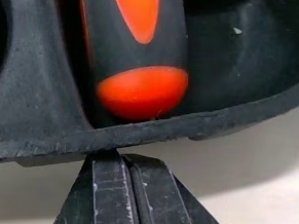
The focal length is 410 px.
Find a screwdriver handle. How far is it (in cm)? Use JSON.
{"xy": [134, 20], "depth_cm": 9.6}
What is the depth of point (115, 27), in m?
0.096
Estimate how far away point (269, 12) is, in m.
0.119
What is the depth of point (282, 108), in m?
0.091
